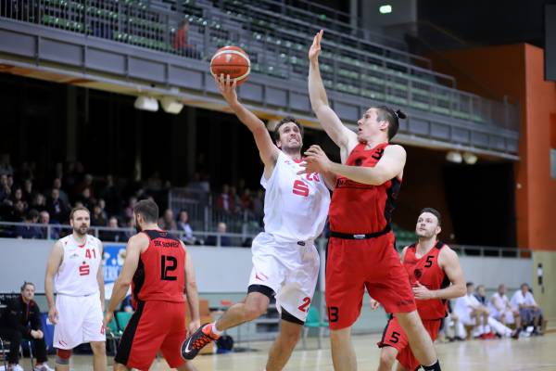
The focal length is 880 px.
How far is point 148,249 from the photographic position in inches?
301

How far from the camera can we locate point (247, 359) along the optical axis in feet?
48.2

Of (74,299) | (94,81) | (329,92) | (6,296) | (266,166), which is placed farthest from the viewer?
(329,92)

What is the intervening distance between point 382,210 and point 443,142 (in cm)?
2010

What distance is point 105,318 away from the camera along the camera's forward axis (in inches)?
312

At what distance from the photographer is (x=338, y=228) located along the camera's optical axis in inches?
259

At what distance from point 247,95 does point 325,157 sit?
1361 cm

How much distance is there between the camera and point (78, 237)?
33.8 ft

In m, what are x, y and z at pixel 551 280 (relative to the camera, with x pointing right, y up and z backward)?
(9.24, -3.21, -29.61)

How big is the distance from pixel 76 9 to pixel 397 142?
1151 cm

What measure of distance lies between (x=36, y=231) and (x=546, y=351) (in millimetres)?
9807

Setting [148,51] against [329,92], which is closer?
[148,51]

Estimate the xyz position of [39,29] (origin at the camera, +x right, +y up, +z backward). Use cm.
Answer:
(-417, 273, -1534)

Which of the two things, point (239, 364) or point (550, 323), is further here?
point (550, 323)

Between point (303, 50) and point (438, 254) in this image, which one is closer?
point (438, 254)

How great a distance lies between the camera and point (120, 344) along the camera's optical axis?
24.5 feet

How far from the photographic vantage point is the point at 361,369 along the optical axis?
1279 cm

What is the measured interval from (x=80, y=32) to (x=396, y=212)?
677 inches

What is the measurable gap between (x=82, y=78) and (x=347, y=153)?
1052 cm

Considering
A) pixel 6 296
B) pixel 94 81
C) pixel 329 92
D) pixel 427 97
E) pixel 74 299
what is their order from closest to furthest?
pixel 74 299
pixel 6 296
pixel 94 81
pixel 329 92
pixel 427 97

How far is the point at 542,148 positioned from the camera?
96.2 ft

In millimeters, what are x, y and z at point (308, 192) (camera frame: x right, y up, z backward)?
(251, -58, -7305)

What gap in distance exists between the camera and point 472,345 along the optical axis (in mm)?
19078
